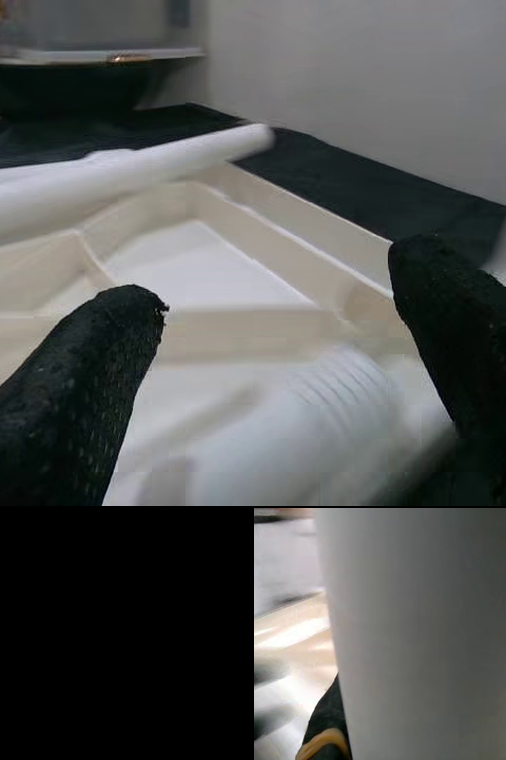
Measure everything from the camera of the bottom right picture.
the spot at pixel (x=362, y=681) depth from viewpoint (meters):
0.062
camera depth of the spot at pixel (x=402, y=729) (meters):
0.063
camera range to the spot at pixel (x=446, y=667) (meters):
0.052
camera depth of the leg at (x=432, y=613) (meters):
0.048
the spot at pixel (x=410, y=707) camera range (meters):
0.059
real distance the spot at pixel (x=435, y=553) to the spot at pixel (x=362, y=681) (meters):
0.038
